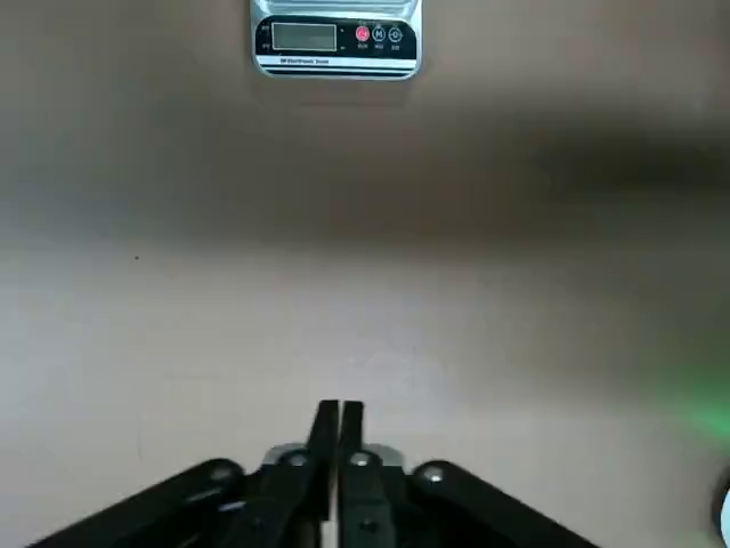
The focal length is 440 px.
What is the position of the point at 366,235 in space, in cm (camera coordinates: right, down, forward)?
(0.0, -4.3, 42.5)

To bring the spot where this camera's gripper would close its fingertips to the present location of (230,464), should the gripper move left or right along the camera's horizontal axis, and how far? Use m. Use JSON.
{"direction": "left", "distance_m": 0.026}

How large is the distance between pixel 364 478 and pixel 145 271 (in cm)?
36.9

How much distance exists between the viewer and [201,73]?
38.9 centimetres

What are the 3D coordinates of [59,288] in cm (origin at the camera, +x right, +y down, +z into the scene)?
(-27.8, 0.7, 39.7)

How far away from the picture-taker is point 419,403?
0.453m

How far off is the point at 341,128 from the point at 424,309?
191mm

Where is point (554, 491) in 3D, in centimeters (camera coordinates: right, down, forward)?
(20.8, 23.4, 48.6)

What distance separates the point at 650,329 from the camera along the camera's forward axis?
0.474 meters

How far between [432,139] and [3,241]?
1.303 feet

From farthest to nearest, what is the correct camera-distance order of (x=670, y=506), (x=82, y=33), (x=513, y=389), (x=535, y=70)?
1. (x=670, y=506)
2. (x=513, y=389)
3. (x=535, y=70)
4. (x=82, y=33)

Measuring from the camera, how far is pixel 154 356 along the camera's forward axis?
0.415m

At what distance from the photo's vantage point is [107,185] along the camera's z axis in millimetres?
391

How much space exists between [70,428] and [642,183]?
0.614 metres

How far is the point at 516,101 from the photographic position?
1.399ft

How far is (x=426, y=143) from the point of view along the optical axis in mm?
421

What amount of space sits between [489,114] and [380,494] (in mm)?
409

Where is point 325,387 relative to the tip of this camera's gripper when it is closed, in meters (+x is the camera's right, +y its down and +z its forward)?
(-0.033, 0.056, 0.283)

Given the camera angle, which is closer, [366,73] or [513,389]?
[366,73]

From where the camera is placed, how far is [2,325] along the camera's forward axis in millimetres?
395

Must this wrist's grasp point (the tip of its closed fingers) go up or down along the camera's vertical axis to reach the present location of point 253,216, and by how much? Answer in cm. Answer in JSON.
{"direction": "up", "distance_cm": 11.0}

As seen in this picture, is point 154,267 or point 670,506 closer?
point 154,267

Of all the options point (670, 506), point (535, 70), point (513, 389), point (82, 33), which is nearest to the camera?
point (82, 33)

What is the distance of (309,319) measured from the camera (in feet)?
1.406

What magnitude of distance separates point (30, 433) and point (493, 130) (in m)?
0.523

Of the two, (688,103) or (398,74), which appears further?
(688,103)

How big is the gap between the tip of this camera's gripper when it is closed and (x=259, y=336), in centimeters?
28.5
